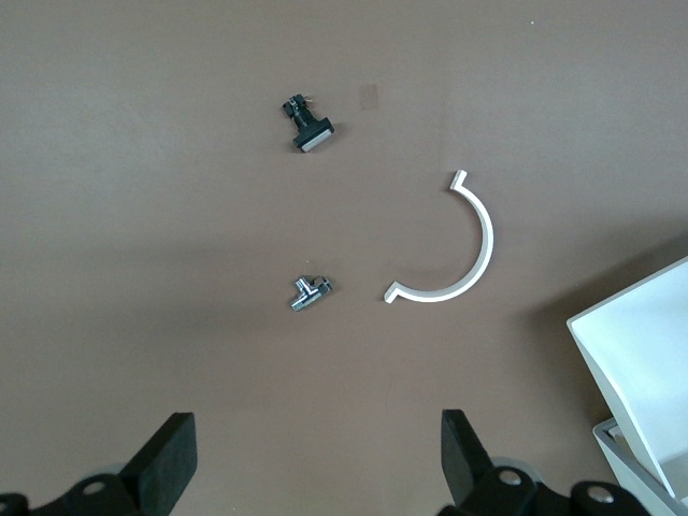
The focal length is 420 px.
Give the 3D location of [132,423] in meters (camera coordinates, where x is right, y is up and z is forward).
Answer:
(-0.316, -0.237, 0.609)

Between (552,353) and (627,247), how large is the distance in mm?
173

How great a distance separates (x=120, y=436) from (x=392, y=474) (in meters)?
0.409

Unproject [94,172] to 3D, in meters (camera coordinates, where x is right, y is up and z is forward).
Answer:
(-0.330, 0.117, 0.538)

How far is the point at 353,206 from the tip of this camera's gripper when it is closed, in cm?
40.2

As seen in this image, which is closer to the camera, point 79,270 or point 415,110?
point 415,110

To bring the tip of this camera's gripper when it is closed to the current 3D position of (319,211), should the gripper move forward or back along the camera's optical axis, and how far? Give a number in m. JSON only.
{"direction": "forward", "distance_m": 0.380}

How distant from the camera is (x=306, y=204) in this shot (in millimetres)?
543

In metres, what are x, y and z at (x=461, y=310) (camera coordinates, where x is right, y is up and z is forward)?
(0.156, -0.065, 0.569)

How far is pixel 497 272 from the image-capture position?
1.829ft

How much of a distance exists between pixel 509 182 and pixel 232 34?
1.277 ft

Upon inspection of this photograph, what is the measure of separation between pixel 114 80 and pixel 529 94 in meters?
0.516

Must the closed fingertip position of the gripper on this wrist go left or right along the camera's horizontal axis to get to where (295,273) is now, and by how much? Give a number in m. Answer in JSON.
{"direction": "left", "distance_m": 0.060}

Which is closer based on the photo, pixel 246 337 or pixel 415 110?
pixel 415 110

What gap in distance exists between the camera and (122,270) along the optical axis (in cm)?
56.4

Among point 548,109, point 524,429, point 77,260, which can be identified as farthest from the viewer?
point 524,429

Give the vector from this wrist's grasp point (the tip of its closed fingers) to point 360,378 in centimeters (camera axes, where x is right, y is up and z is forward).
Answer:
(2.9, -10.3, 42.7)

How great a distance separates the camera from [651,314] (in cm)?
53.2

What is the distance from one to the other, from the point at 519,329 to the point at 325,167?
0.344m

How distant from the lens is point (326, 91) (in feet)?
1.688

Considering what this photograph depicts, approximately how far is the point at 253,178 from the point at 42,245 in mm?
304

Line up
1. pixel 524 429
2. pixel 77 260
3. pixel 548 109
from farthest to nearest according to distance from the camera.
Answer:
pixel 524 429 → pixel 77 260 → pixel 548 109

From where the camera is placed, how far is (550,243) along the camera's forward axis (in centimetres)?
54.9

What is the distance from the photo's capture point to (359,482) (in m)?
0.624

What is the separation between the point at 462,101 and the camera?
0.515 m

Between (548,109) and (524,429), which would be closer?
(548,109)

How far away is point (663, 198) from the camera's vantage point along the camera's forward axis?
0.535 m
